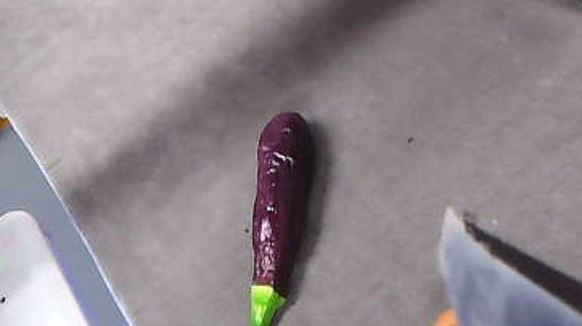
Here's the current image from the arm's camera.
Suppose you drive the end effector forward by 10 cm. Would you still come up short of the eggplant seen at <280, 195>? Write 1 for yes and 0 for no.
1
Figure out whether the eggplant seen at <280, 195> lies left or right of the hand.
Right
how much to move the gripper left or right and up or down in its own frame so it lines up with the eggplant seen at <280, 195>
5.7 cm right / 18.9 cm down
